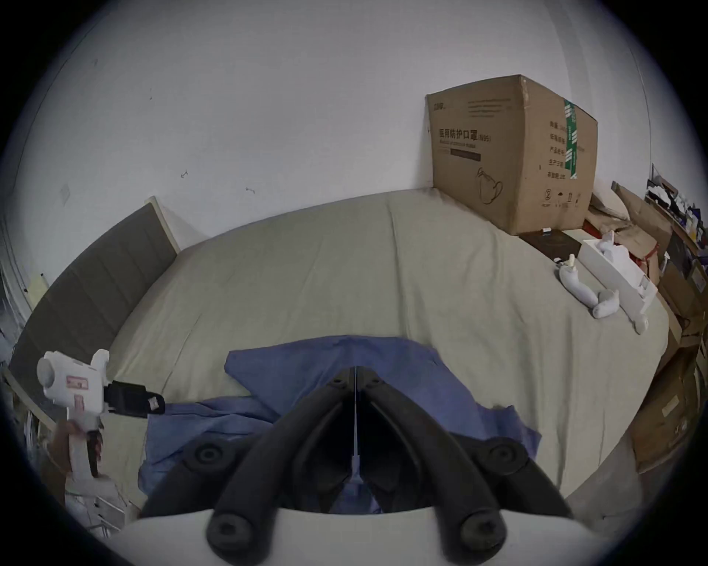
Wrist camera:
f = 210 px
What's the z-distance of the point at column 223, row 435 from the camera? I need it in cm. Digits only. 20.4
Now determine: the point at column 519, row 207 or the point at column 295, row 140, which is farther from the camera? point at column 295, row 140
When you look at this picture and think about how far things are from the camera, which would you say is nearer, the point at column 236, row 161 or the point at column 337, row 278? point at column 337, row 278
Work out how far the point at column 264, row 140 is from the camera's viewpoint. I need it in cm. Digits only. 75.2
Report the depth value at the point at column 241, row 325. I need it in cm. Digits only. 39.6
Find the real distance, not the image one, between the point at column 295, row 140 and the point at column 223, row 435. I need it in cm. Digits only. 103.7
